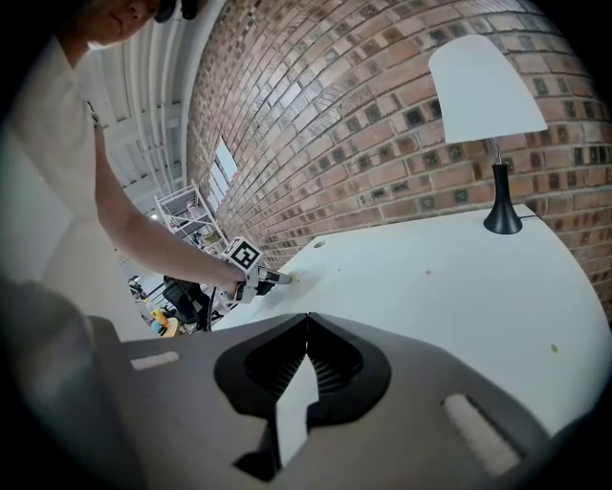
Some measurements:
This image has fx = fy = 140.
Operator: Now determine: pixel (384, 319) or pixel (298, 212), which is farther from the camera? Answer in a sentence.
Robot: Measured from the camera, the farther of pixel (384, 319) and pixel (298, 212) is pixel (298, 212).
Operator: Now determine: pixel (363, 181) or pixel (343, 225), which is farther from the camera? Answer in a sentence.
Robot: Measured from the camera, the farther of pixel (363, 181) and pixel (343, 225) is pixel (343, 225).
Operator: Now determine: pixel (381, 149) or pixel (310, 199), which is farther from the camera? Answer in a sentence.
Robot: Measured from the camera, the farther of pixel (381, 149) and pixel (310, 199) is pixel (310, 199).
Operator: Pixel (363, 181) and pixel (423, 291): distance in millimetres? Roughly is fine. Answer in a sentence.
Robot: The estimated distance from pixel (423, 291) to pixel (363, 181) is 384mm.
